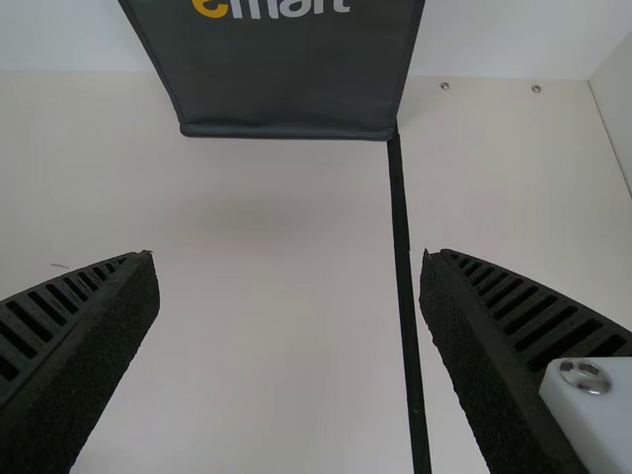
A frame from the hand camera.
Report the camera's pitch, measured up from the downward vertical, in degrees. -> ~25 degrees.
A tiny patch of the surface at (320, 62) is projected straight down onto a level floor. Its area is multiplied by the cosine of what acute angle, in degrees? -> ~89 degrees.
